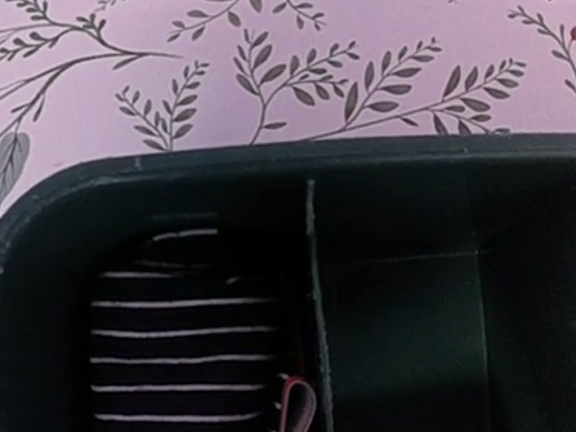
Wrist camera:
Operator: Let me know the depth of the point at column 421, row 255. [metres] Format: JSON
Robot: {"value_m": 0.165}
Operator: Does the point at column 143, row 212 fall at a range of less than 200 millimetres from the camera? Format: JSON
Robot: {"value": true}
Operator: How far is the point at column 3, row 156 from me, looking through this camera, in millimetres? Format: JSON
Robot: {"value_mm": 175}
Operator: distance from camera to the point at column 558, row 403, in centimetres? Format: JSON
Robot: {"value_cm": 10.7}
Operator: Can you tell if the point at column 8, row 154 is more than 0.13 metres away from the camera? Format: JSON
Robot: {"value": true}
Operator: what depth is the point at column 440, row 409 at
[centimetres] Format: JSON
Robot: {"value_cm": 15.5}
